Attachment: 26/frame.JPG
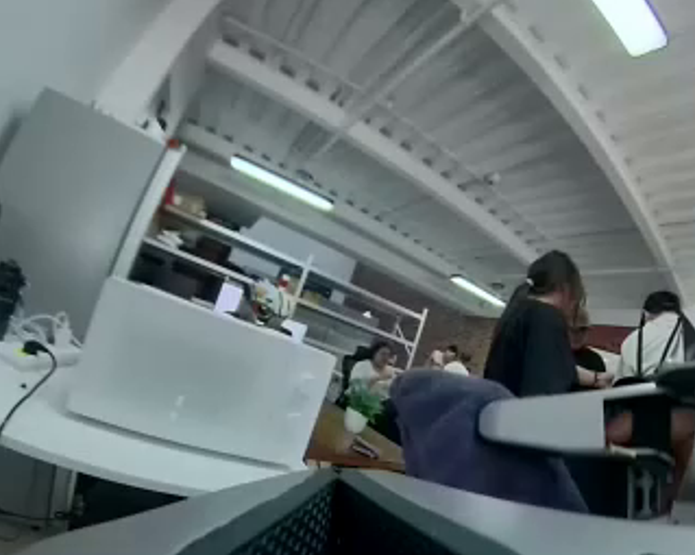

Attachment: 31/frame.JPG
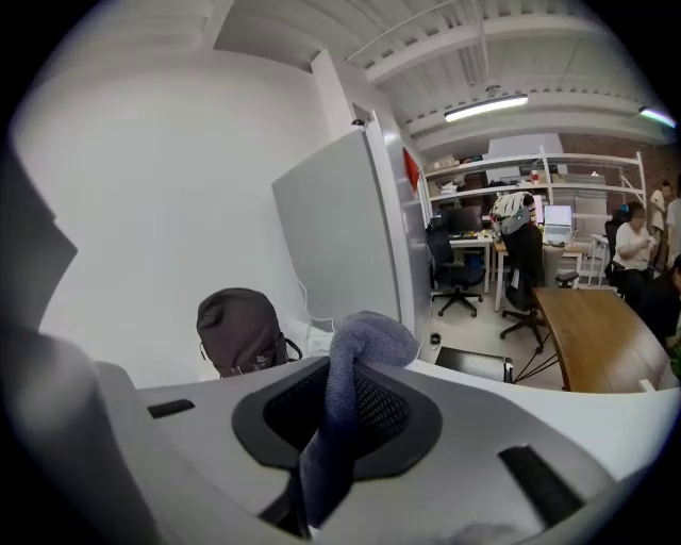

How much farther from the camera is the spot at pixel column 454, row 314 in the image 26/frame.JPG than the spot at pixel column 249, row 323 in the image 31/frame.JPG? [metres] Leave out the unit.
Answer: 4.95
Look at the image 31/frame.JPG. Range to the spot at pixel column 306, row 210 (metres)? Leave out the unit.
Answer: 0.62
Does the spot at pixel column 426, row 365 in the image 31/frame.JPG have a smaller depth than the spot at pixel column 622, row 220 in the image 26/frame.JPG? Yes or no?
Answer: Yes
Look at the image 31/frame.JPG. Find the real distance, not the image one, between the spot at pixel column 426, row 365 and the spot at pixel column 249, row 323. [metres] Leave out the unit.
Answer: 0.47
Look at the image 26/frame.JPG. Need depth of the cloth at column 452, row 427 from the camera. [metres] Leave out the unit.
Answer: 0.18
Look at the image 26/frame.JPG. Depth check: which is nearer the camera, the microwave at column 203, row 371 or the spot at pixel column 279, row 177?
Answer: microwave at column 203, row 371
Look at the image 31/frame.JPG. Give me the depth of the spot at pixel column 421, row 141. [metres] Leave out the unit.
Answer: 2.46
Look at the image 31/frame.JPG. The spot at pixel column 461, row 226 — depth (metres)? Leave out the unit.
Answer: 2.13
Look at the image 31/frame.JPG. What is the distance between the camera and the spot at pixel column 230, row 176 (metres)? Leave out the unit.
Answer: 0.63
